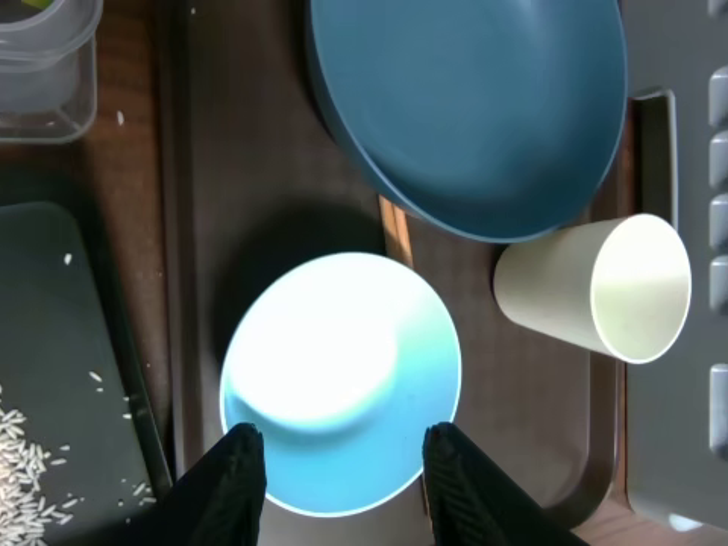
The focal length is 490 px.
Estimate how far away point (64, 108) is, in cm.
21.0
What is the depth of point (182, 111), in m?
0.233
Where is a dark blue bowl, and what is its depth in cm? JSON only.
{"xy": [469, 88], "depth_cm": 29.7}
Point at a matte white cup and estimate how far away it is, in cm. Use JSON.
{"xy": [590, 281], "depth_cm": 23.2}
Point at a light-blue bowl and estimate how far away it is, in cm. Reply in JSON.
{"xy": [342, 372], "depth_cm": 26.6}
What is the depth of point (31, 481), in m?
0.214
